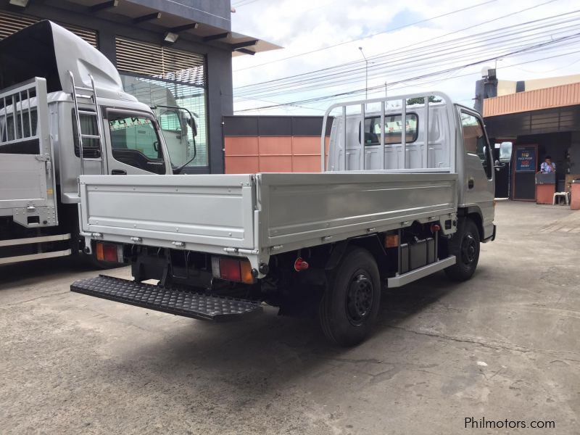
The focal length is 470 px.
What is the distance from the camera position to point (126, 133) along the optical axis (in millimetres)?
7738

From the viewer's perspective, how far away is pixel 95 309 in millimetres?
5621

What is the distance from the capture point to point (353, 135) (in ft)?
22.7

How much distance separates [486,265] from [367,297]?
442 cm

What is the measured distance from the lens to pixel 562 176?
1981 centimetres

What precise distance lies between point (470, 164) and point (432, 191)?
138 centimetres

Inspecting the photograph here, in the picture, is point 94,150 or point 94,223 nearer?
point 94,223

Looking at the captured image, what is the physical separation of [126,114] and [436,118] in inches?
193

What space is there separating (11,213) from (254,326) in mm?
3999

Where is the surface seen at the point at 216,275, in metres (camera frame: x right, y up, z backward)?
(-0.57, -0.45, -3.60)

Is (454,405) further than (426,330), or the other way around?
(426,330)

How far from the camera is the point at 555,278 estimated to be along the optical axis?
6836 millimetres

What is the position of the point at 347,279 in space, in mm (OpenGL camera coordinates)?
(500, -538, -4051)

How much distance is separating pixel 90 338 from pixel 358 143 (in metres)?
4.39

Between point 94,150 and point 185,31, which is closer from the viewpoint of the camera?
point 94,150

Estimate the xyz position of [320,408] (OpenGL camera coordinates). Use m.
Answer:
(0.21, -1.31, -3.20)

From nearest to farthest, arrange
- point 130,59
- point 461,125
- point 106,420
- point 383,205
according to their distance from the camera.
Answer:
point 106,420 < point 383,205 < point 461,125 < point 130,59

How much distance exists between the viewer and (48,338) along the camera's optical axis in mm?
4641

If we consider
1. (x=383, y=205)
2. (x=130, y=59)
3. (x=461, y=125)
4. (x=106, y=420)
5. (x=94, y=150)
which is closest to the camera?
(x=106, y=420)

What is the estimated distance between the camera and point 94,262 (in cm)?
782

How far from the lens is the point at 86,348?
173 inches

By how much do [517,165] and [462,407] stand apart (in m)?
19.9

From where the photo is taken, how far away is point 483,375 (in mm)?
3648
